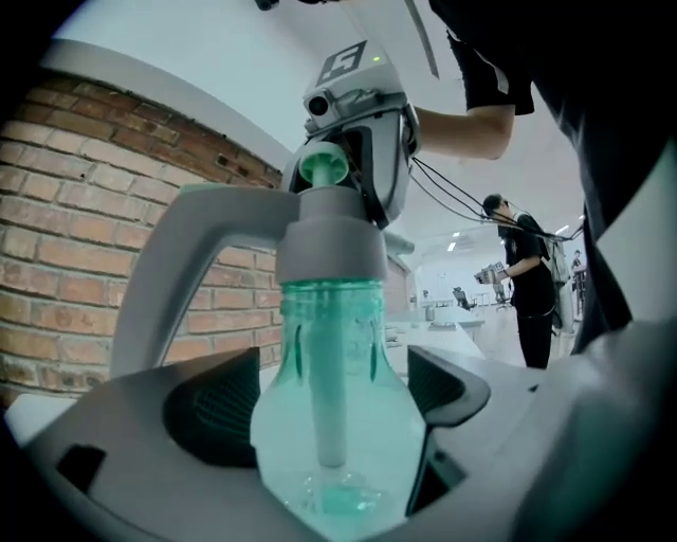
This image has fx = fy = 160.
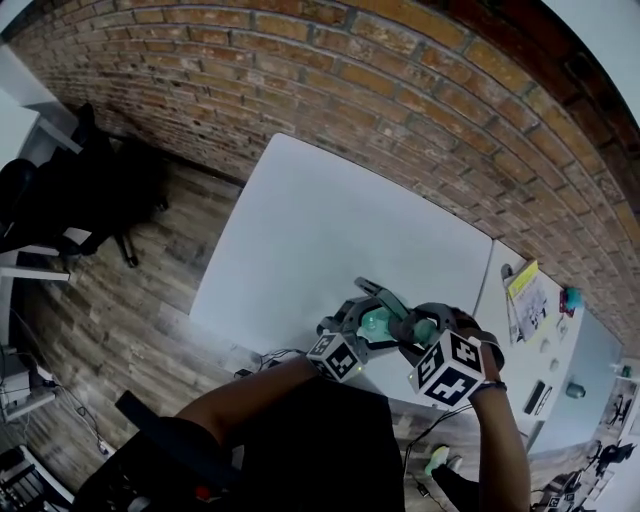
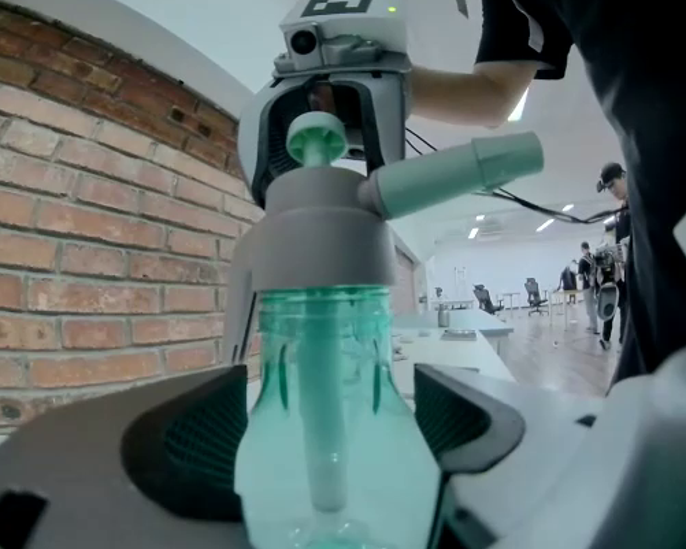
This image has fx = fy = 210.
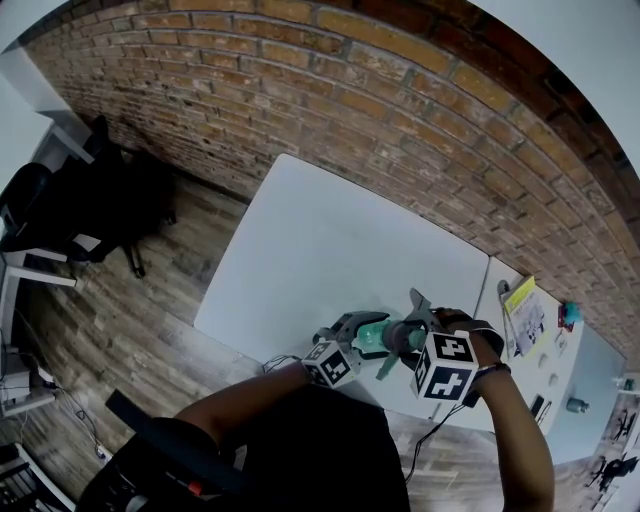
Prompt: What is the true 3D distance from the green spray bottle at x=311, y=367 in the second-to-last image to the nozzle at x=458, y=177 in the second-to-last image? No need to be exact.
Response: roughly 10cm

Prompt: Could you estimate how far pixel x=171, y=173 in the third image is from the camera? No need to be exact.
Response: Approximately 33cm.

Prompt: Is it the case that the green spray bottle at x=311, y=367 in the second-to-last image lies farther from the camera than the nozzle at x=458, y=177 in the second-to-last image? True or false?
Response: true

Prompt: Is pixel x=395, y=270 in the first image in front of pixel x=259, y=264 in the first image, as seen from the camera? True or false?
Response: false

